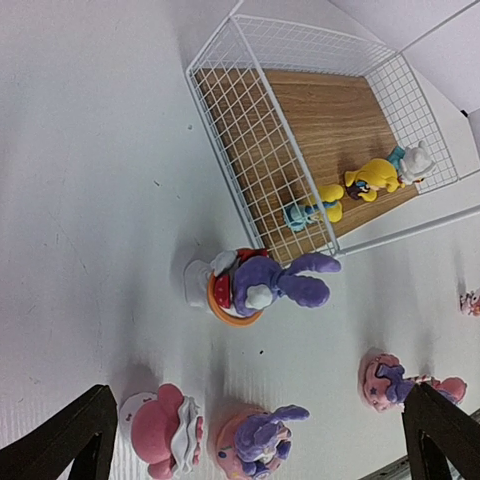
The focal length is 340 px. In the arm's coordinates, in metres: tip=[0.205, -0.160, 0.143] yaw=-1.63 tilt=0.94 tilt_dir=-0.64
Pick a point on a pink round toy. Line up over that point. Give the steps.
Pink round toy: at (163, 424)
Going straight down, the gripper lands at: (131, 364)
Error right in the picture: about 0.004 m
Error up in the picture: about -0.028 m
Picture right, in the arm's axes = (cos(yaw), sin(yaw)) = (cos(-1.63), sin(-1.63)) = (-0.059, -0.998)
Picture up, in the arm's axes = (-sin(yaw), cos(yaw)) = (0.998, -0.059)
Move = error right * picture right + error up * picture up = 0.004 * (-0.059, -0.998) + (-0.028) * (0.998, -0.059) = (-0.028, -0.002) m
Target = tip + move = (0.205, -0.160) + (-0.028, -0.002) = (0.177, -0.162) m
Length of the move = sqrt((-0.028)^2 + (-0.002)^2) = 0.028 m
Lined up before the move (within 0.02 m)? 0.028 >= 0.02, so no
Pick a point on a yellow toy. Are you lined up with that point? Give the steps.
Yellow toy: at (363, 182)
Going straight down, the gripper lands at: (131, 364)
Error right in the picture: about 0.200 m
Error up in the picture: about 0.171 m
Picture right, in the arm's axes = (cos(yaw), sin(yaw)) = (cos(-1.63), sin(-1.63)) = (-0.059, -0.998)
Picture up, in the arm's axes = (-sin(yaw), cos(yaw)) = (0.998, -0.059)
Move = error right * picture right + error up * picture up = 0.200 * (-0.059, -0.998) + 0.171 * (0.998, -0.059) = (0.159, -0.210) m
Target = tip + move = (0.205, -0.160) + (0.159, -0.210) = (0.364, -0.370) m
Length of the move = sqrt(0.159^2 + (-0.210)^2) = 0.263 m
Lined up (within 0.02 m)? 0.263 >= 0.02, so no
